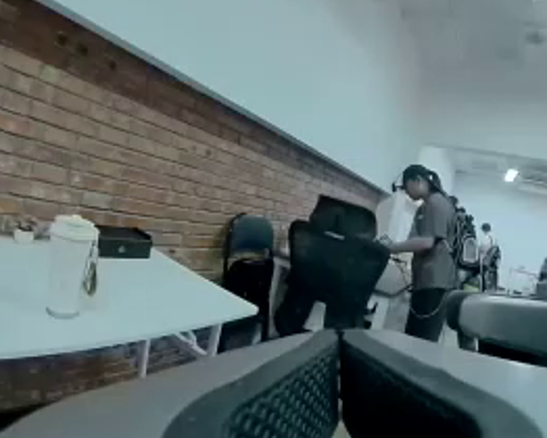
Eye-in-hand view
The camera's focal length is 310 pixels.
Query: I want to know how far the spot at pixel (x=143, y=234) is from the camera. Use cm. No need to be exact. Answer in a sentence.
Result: Seen from the camera, the spot at pixel (x=143, y=234) lies at a depth of 114 cm.
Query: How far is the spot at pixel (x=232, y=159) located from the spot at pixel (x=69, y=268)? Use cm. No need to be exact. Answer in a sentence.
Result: In the real scene, the spot at pixel (x=232, y=159) and the spot at pixel (x=69, y=268) are separated by 103 cm, point to point.
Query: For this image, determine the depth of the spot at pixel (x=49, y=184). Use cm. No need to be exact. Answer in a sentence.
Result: The spot at pixel (x=49, y=184) is at a depth of 92 cm.
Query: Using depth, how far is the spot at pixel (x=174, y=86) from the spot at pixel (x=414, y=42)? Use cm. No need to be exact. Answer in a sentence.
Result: The Euclidean distance from the spot at pixel (x=174, y=86) to the spot at pixel (x=414, y=42) measures 275 cm.
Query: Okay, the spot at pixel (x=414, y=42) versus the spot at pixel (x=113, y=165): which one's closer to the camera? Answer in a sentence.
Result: Comparing the spot at pixel (x=414, y=42) and the spot at pixel (x=113, y=165), the smaller distance from the camera belongs to the spot at pixel (x=113, y=165).
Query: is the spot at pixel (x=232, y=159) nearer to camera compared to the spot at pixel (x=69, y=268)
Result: nope
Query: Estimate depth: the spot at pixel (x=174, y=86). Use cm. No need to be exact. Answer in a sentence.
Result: The distance from the camera to the spot at pixel (x=174, y=86) is 116 cm.
